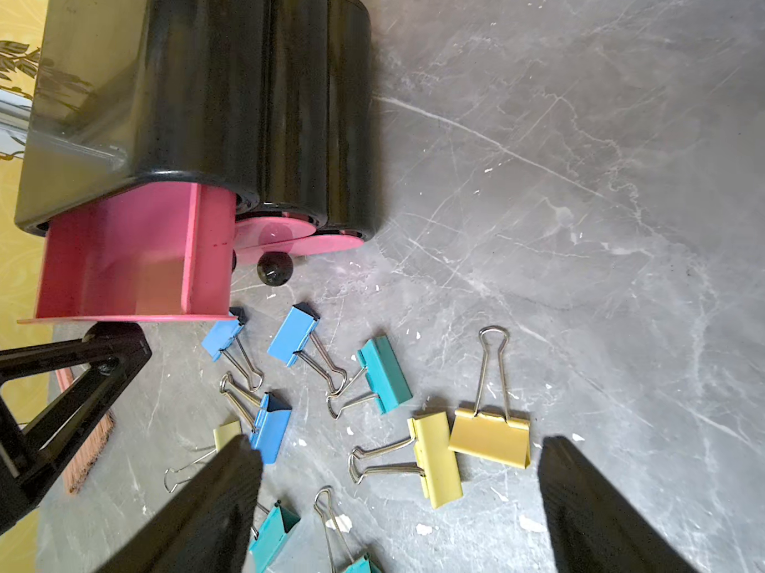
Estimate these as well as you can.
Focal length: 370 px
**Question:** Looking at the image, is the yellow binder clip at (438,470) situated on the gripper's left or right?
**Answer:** Right.

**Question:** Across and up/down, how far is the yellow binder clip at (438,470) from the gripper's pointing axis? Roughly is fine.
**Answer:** 3cm right, then 16cm down.

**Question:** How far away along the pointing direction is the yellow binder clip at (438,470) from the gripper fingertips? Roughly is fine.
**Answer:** Approx. 10cm.

